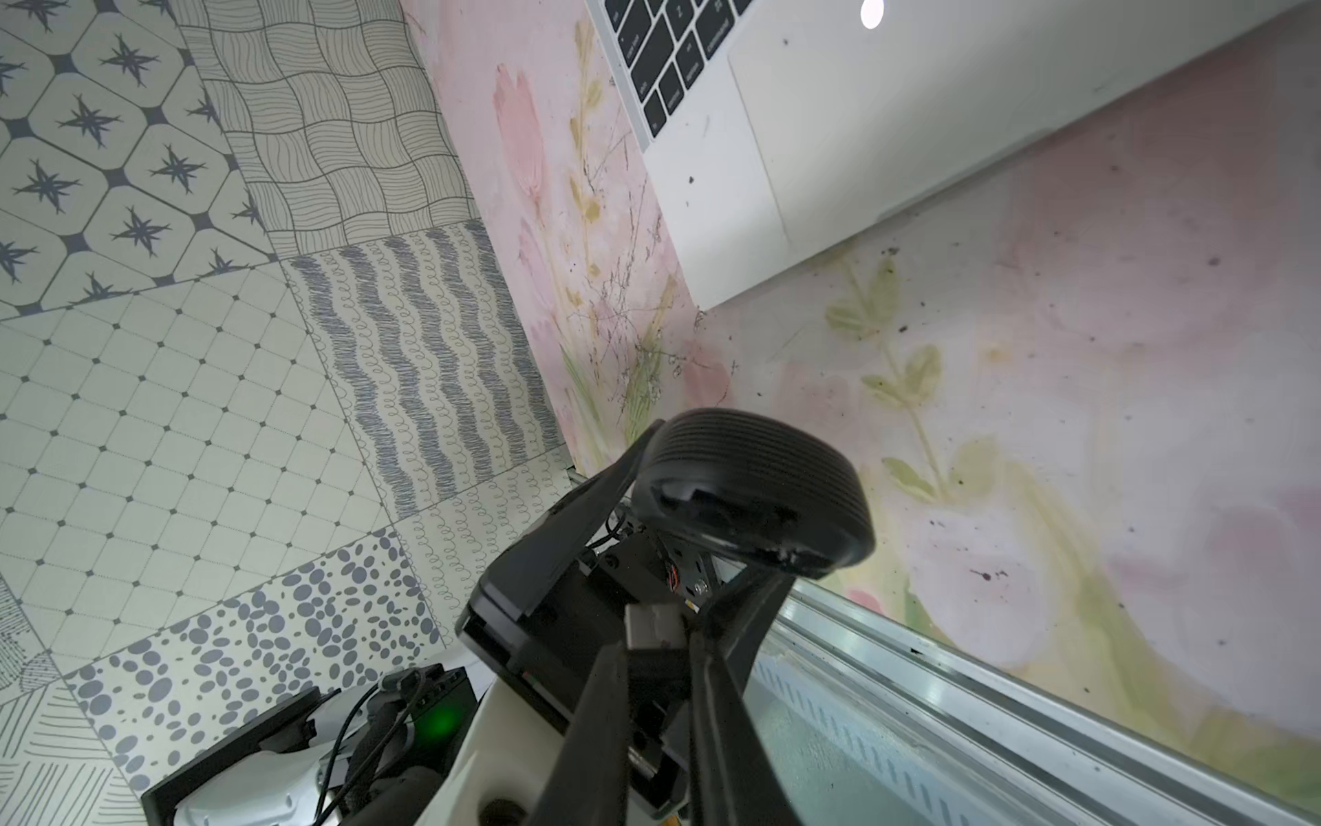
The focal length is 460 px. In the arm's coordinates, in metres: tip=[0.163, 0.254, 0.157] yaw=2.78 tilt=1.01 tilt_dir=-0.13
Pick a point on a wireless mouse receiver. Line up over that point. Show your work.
Wireless mouse receiver: at (651, 625)
Going straight down, the gripper lands at: (1023, 414)
Error right in the picture ~ -0.005 m
Error up in the picture ~ 0.007 m (measured in the arm's xy plane; from this camera angle, the point appears below the landing spot)
Picture right, in the arm's axes = (cos(yaw), sin(yaw)) = (cos(2.78), sin(2.78)) = (-0.935, 0.354)
Picture up, in the arm's axes = (-sin(yaw), cos(yaw)) = (-0.354, -0.935)
Move = error right * picture right + error up * picture up = -0.005 * (-0.935, 0.354) + 0.007 * (-0.354, -0.935) = (0.002, -0.008) m
New position = tip + move = (0.163, 0.254) + (0.002, -0.008) = (0.165, 0.246) m
Length of the move = sqrt(0.002**2 + (-0.008)**2) = 0.008 m
Lined up before moving (within 0.02 m)? 0.008 < 0.02, so yes
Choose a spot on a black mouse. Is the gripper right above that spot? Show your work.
Black mouse: at (750, 486)
Going straight down, the gripper lands at: (1023, 414)
Error right in the picture ~ -0.010 m
Error up in the picture ~ 0.024 m (measured in the arm's xy plane; from this camera angle, the point appears below the landing spot)
Picture right, in the arm's axes = (cos(yaw), sin(yaw)) = (cos(2.78), sin(2.78)) = (-0.935, 0.354)
Picture up, in the arm's axes = (-sin(yaw), cos(yaw)) = (-0.354, -0.935)
Move = error right * picture right + error up * picture up = -0.010 * (-0.935, 0.354) + 0.024 * (-0.354, -0.935) = (0.001, -0.026) m
New position = tip + move = (0.163, 0.254) + (0.001, -0.026) = (0.164, 0.228) m
Length of the move = sqrt(0.001**2 + (-0.026)**2) = 0.026 m
Lined up (within 0.02 m)? 0.026 >= 0.02, so no
